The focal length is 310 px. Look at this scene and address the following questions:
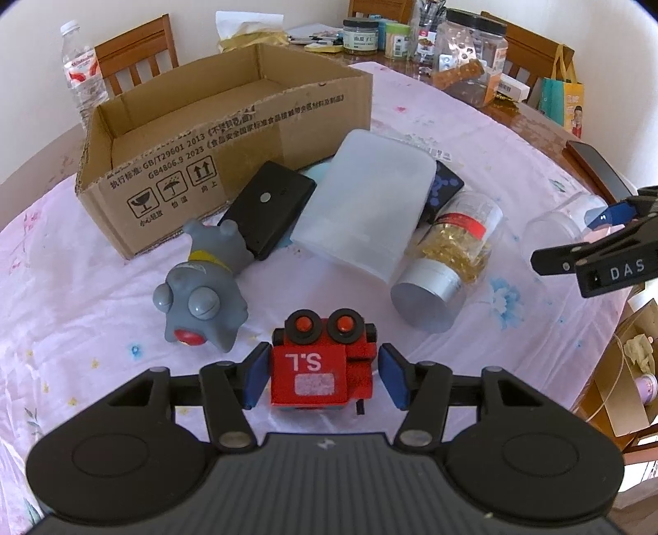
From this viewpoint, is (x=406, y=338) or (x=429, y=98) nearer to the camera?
(x=406, y=338)

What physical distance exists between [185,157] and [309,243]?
107mm

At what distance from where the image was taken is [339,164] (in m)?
0.174

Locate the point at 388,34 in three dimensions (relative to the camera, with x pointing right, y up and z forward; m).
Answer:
(0.121, 0.466, 0.447)

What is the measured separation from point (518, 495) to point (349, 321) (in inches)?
4.41

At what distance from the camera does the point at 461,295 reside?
0.150 m

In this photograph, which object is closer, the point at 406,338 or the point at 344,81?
the point at 406,338

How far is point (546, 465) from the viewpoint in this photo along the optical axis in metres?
0.041

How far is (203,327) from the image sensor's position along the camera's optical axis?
15.3 cm

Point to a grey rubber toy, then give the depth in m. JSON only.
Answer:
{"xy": [201, 301], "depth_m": 0.148}

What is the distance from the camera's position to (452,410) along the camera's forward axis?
0.147 m

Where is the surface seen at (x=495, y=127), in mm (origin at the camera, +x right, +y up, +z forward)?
(222, 194, 322)

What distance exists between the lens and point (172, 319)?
0.150 metres

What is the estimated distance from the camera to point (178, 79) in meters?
0.312

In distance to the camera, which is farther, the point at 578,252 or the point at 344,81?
the point at 344,81

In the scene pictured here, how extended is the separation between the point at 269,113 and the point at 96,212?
14.0cm

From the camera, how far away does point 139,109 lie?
30.7cm

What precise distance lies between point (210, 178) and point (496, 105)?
44.3 cm

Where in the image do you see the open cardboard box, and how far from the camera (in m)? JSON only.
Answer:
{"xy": [214, 136], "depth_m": 0.184}
